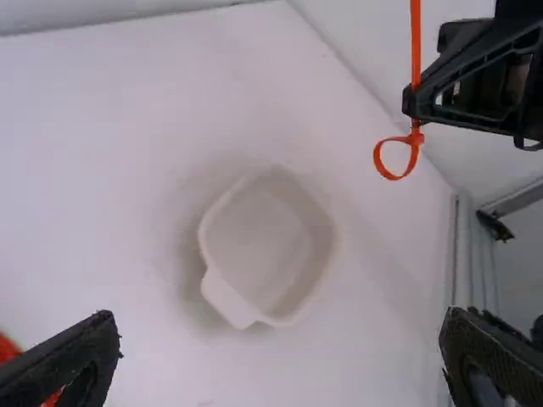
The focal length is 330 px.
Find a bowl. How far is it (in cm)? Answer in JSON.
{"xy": [201, 246], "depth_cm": 29.8}
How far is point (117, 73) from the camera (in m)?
0.39
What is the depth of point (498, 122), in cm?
20.0
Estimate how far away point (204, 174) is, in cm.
39.5
